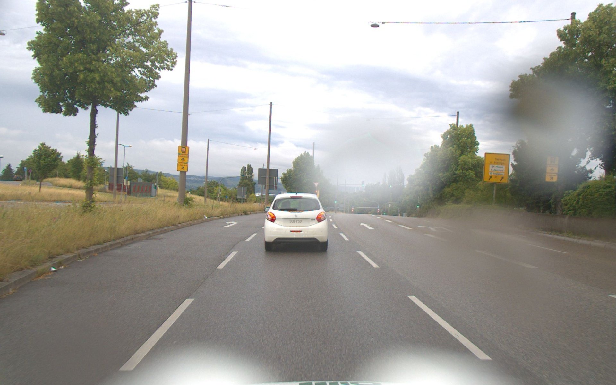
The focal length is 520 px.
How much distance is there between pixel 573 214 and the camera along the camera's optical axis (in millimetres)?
24288

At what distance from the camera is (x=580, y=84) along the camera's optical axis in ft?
82.9

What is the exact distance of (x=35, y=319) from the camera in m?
6.07

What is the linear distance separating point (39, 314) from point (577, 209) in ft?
78.1

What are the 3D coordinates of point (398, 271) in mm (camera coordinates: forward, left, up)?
(10487, -1723, -1580)

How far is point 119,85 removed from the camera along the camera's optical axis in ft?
55.2

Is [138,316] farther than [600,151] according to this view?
No

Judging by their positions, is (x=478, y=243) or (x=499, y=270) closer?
(x=499, y=270)

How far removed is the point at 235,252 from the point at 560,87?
19.7m

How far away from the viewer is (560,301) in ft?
25.0

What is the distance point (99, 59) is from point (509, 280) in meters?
14.4

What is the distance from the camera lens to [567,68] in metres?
26.4

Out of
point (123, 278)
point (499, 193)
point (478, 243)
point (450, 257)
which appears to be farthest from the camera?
point (499, 193)

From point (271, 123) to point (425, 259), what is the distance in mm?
49515

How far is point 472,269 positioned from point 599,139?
16471 mm

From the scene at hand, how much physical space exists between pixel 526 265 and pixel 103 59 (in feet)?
45.7

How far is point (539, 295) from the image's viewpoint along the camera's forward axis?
26.4ft

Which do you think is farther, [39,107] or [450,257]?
[39,107]

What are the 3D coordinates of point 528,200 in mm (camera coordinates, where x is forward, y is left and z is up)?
(30742, -12793, -646)

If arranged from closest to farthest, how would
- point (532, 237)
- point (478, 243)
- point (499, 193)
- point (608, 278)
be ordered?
point (608, 278) → point (478, 243) → point (532, 237) → point (499, 193)

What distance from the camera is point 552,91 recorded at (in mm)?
25644

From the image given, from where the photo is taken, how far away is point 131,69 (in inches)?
716

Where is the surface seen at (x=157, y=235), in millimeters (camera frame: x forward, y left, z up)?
(17994, 5396, -1517)
